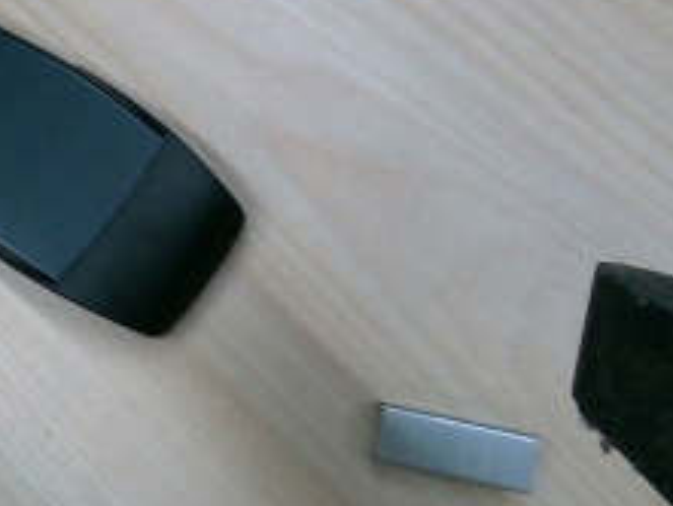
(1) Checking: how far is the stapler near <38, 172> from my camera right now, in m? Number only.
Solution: 0.150
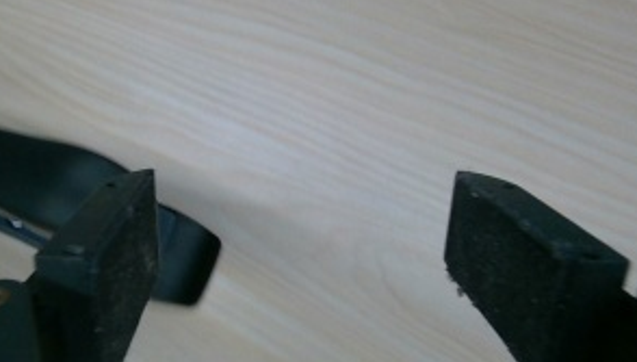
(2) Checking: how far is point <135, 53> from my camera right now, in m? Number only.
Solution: 0.297
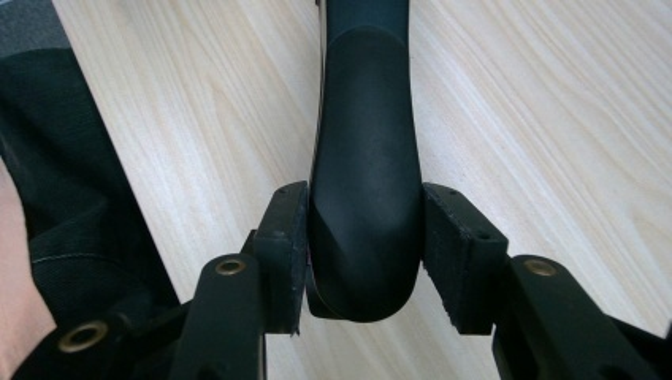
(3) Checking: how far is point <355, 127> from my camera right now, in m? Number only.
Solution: 0.108
